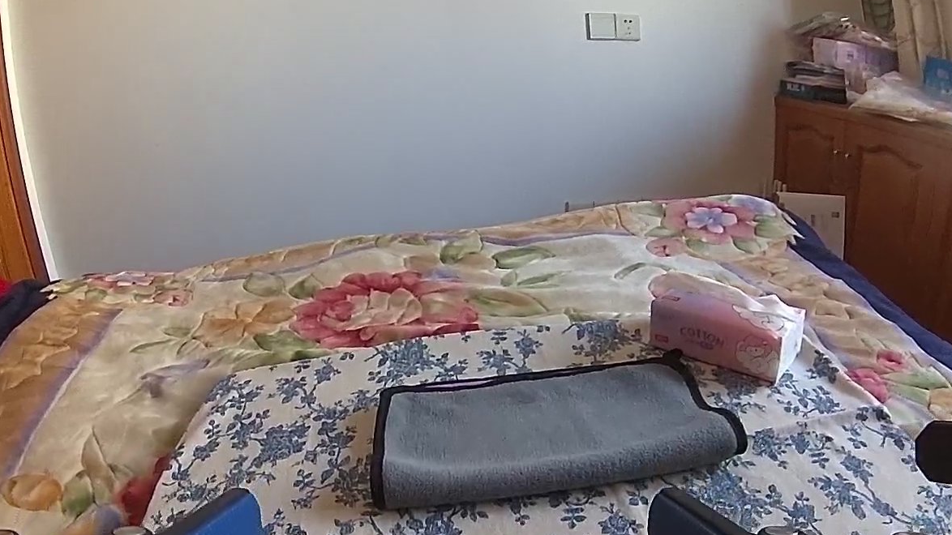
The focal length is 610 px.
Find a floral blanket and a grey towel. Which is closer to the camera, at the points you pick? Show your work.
Floral blanket: at (57, 445), depth ≈ 57.4 cm
Grey towel: at (585, 427), depth ≈ 52.0 cm
Comparison: 52.0 < 57.4
Closer: grey towel
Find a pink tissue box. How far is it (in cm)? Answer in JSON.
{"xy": [756, 339], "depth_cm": 56.3}
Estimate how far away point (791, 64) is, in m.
1.66
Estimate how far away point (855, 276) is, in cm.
85.9
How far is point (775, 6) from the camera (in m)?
1.60
